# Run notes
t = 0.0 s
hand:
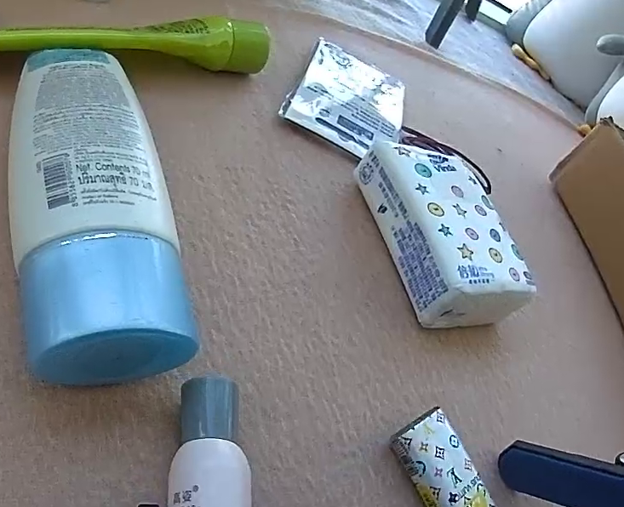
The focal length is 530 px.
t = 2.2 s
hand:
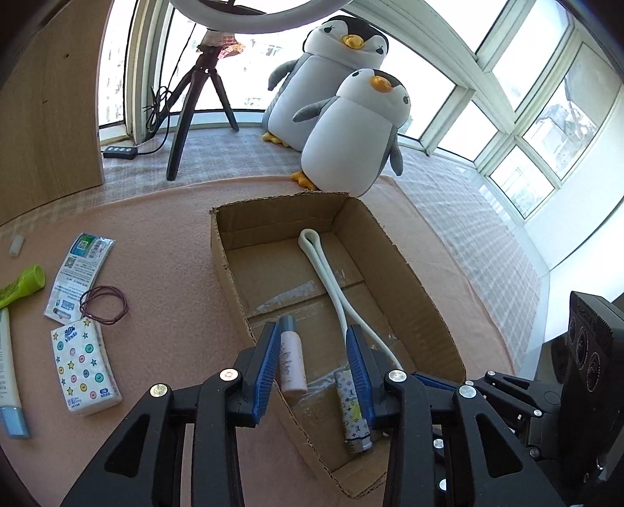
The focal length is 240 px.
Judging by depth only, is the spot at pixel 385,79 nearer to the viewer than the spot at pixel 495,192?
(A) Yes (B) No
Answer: A
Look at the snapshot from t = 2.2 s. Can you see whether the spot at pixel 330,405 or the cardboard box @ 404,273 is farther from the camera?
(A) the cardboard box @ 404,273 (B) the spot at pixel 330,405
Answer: A
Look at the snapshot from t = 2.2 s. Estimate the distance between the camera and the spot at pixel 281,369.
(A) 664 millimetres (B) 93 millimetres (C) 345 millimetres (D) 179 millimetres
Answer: D
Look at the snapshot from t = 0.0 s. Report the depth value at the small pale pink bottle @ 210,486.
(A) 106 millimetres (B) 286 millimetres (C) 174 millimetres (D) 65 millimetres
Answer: A
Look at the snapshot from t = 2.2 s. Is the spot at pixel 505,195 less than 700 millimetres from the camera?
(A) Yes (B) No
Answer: B
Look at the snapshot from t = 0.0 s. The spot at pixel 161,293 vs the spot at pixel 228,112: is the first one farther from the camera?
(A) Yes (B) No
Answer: B
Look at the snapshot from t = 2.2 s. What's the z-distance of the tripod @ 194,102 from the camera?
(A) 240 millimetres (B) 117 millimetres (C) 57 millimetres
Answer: A
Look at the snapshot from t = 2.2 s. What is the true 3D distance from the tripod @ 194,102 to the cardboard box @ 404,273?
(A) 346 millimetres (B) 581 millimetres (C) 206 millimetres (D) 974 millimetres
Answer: A
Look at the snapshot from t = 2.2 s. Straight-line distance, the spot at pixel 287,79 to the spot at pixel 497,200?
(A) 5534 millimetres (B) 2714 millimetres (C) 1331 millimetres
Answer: C
